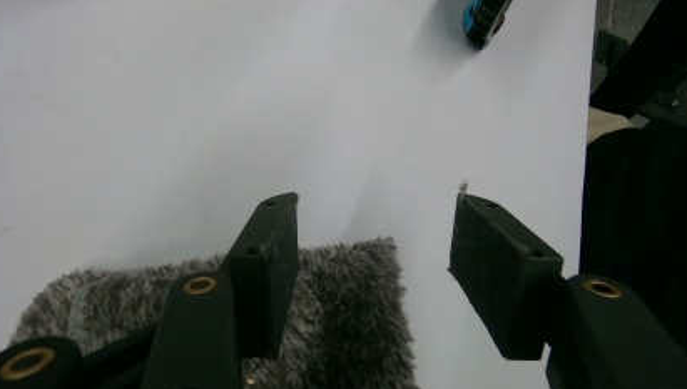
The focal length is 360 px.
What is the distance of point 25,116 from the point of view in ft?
0.571

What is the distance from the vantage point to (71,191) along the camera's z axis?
16.4 cm

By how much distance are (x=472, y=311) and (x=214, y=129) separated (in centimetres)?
15.6

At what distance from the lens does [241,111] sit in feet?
0.633

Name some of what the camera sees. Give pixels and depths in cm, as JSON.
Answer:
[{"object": "cloth", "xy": [341, 314], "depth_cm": 13.3}]

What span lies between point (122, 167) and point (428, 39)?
0.633 ft

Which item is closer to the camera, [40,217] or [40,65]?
[40,217]

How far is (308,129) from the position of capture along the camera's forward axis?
19.5 centimetres

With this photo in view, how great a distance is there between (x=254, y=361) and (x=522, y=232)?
9.3cm

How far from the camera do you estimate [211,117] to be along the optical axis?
0.189 meters

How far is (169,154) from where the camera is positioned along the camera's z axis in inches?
6.99

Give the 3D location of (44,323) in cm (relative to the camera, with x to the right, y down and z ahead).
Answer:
(-10.4, 4.5, 12.5)

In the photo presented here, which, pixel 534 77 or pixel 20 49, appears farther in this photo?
pixel 534 77

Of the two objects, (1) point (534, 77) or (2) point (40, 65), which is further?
(1) point (534, 77)

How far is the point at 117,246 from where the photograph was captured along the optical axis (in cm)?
15.8

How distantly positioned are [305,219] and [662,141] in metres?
0.331

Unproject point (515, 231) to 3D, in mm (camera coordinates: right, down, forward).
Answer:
(38, 8, 81)

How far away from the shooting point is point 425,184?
7.58 inches
